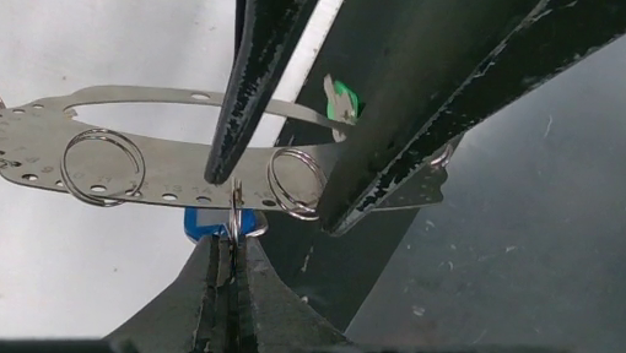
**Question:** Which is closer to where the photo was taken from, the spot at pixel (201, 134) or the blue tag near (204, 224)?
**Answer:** blue tag near (204, 224)

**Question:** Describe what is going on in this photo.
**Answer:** Dark, scuffed gripper fingers are seen close up around a thin, flat metal piece with a row of small holes along its edge. Wire rings are looped through some of the holes, and small blue and green items, which look like key tags, can be seen. The background is a mix of pale and dark grey surfaces.

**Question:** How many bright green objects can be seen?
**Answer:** One

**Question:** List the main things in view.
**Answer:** Gripper fingers, a flat metal piece with holes, wire rings, a blue item and a green item

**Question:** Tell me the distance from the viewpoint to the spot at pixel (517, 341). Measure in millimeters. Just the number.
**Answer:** 497

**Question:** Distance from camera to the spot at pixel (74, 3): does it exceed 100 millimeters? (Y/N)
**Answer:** Y

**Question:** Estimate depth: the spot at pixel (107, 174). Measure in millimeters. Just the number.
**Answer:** 134

